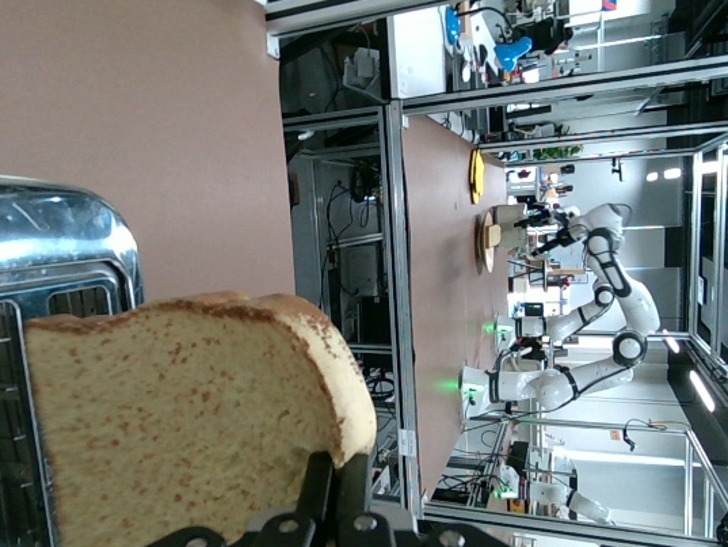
Prompt: please estimate depth for the bread at pixel (x=180, y=425)
Response: 179 mm

Prompt: Tell me which of the spot at (x=411, y=478) and the spot at (x=33, y=531) is more distant from the lens.
Response: the spot at (x=411, y=478)

Prompt: Which is closer: the spot at (x=415, y=181), the spot at (x=209, y=454)?
Response: the spot at (x=209, y=454)

